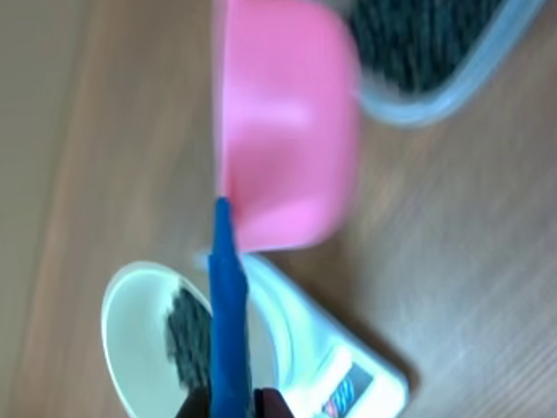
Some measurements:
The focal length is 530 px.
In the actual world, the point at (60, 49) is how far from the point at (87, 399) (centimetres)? 46.4
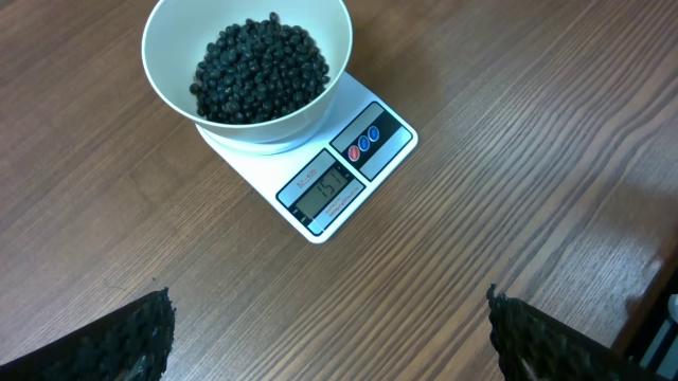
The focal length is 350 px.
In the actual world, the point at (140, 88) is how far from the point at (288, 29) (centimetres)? 18.0
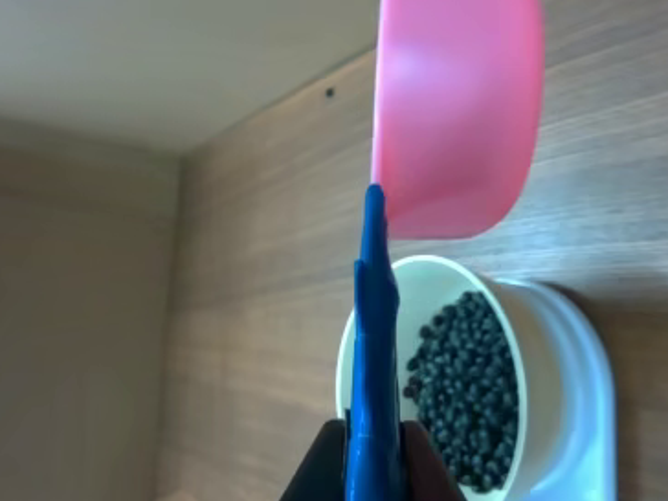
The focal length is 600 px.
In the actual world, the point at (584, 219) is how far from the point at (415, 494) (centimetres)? 35.9
